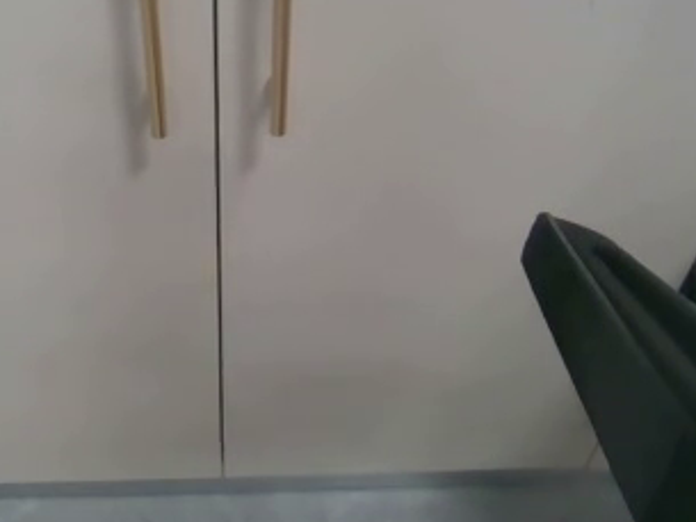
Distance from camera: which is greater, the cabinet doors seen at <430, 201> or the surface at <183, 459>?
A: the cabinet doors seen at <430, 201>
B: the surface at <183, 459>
B

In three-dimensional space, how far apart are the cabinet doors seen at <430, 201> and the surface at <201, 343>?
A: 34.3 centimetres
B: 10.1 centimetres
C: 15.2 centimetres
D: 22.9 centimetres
D

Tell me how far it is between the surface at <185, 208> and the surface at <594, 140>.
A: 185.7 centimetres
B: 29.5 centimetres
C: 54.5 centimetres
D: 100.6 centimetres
B

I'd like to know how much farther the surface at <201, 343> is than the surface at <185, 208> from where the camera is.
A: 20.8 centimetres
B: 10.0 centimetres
B

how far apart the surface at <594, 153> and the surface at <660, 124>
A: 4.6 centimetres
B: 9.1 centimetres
A

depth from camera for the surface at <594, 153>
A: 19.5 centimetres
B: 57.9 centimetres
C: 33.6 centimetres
B

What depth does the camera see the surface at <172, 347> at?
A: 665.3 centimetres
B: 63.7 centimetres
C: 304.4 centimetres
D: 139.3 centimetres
B

